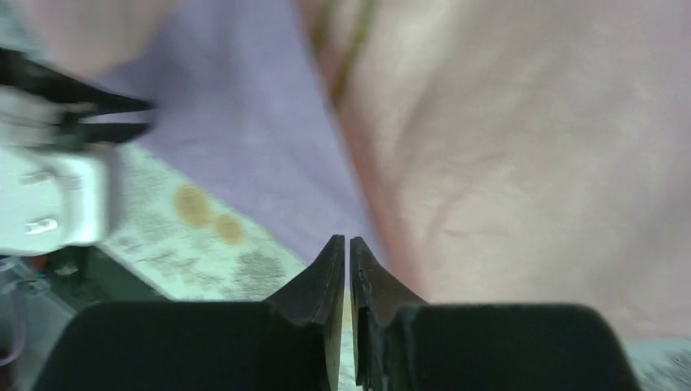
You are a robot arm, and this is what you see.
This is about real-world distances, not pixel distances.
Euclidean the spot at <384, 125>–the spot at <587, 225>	5.3 inches
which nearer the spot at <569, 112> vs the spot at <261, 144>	the spot at <569, 112>
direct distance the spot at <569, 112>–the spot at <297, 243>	8.0 inches
